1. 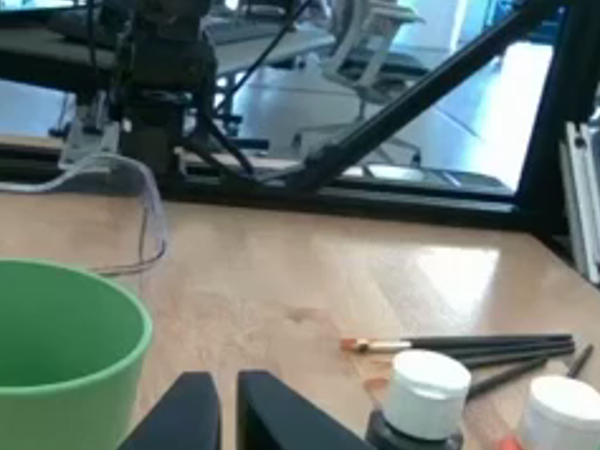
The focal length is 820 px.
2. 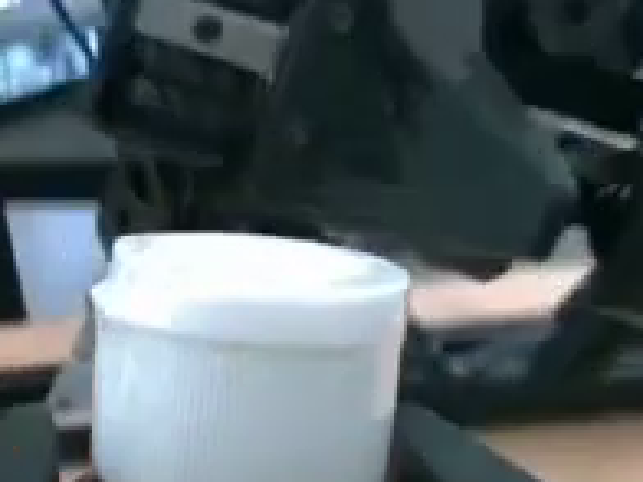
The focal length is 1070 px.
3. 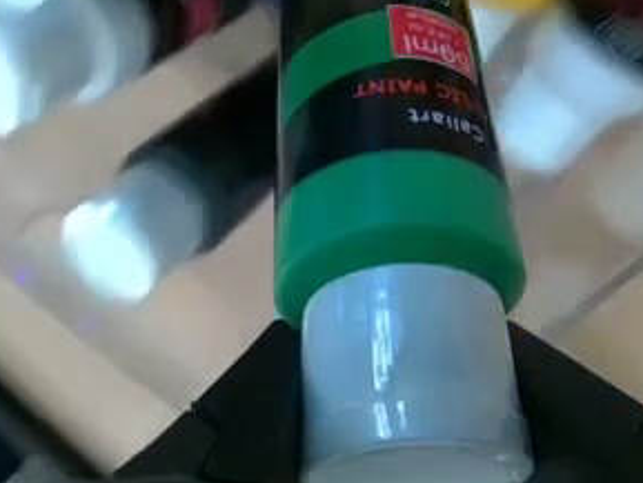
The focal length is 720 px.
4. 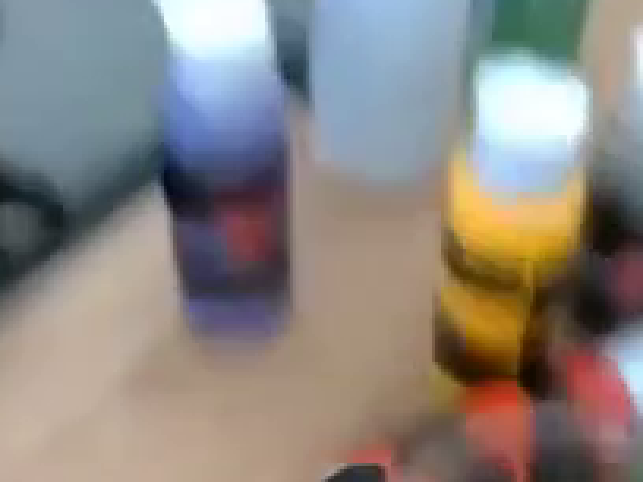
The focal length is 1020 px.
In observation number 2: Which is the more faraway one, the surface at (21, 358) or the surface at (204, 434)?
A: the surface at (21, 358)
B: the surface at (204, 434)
A

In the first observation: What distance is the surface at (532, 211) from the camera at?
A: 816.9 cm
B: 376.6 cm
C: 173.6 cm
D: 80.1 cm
D

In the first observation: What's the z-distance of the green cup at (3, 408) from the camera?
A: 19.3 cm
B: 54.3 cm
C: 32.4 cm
A

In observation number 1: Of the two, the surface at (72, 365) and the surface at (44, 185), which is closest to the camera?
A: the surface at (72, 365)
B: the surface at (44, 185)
A

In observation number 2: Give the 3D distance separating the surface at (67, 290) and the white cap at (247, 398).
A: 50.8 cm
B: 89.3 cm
B

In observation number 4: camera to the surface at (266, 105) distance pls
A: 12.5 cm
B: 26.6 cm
B

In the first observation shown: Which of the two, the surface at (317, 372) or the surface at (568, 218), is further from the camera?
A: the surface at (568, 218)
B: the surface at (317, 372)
A

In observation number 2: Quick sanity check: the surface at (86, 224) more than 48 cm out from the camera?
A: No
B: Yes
B

